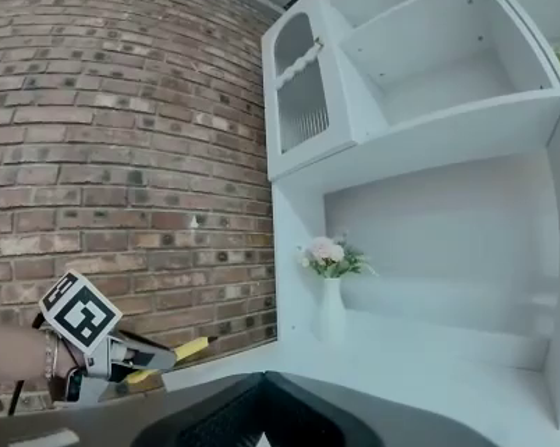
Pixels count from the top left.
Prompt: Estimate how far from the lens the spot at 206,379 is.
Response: 36.5 centimeters

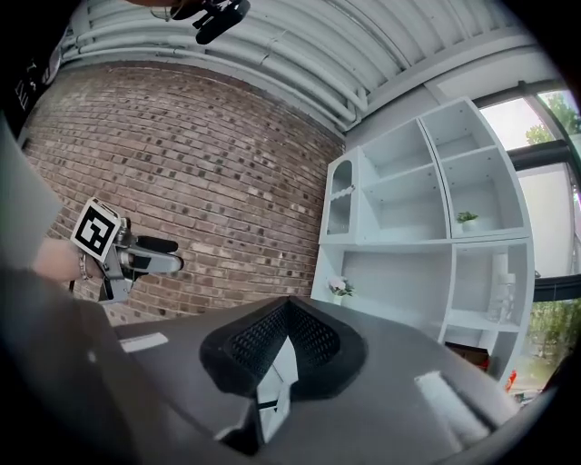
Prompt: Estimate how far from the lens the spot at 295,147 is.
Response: 103.1 centimeters

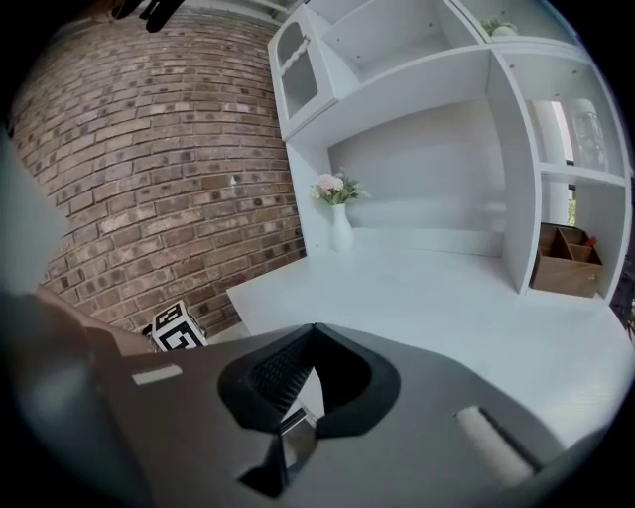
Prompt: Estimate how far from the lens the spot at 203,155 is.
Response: 43.9 centimeters

